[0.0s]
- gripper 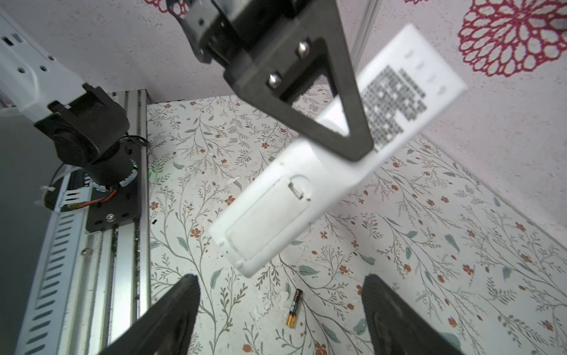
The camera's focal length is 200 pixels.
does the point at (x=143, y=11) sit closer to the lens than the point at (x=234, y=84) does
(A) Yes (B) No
B
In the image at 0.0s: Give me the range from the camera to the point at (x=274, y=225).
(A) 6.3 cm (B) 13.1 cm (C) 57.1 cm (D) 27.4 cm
B
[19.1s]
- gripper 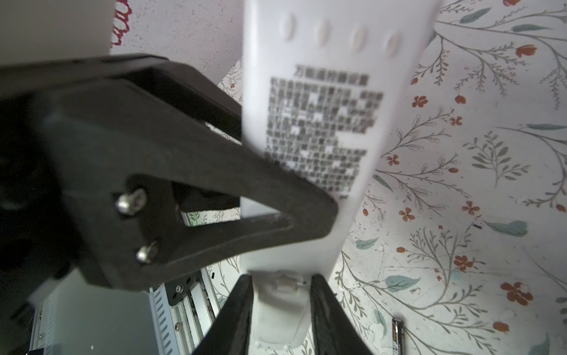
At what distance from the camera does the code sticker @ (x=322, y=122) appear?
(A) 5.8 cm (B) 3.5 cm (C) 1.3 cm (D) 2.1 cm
A
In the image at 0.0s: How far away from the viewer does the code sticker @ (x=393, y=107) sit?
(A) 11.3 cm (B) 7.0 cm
A
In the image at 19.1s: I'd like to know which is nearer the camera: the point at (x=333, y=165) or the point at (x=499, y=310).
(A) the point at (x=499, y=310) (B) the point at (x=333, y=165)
B
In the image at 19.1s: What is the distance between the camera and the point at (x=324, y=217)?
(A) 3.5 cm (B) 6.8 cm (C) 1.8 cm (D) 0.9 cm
B
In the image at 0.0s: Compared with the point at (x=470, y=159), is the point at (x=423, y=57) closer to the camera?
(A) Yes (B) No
A
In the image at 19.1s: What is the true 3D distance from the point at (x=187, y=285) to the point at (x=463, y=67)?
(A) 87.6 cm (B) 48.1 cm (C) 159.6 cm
B
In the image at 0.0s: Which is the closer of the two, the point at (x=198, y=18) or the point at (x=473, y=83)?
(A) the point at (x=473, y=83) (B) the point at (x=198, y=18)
B
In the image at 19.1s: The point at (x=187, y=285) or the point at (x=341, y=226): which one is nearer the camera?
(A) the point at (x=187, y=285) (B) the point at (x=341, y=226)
B
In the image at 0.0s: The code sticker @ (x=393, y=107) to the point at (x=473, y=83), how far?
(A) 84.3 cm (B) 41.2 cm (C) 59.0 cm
C
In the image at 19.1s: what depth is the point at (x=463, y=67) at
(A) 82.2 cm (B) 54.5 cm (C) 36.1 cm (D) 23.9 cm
D
